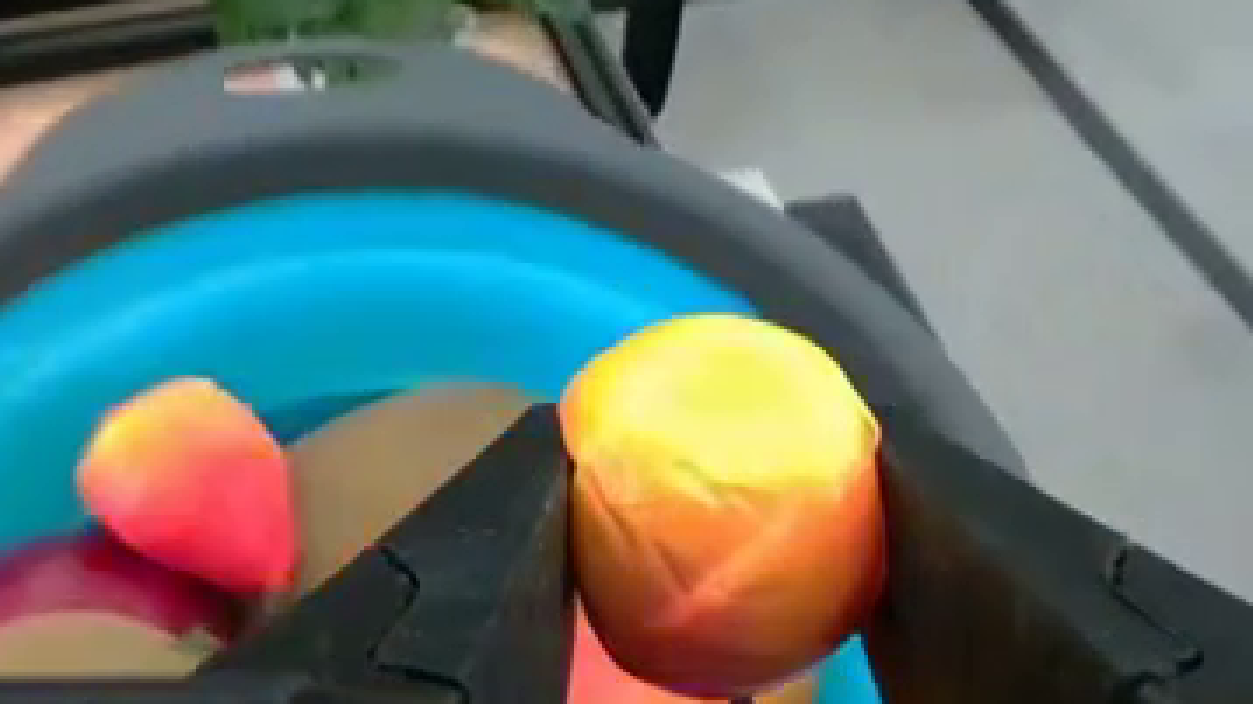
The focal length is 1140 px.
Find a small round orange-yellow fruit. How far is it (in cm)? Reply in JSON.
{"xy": [722, 436], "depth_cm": 8.8}
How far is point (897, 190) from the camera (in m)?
1.79
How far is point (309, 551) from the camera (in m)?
0.18
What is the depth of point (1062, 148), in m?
1.88
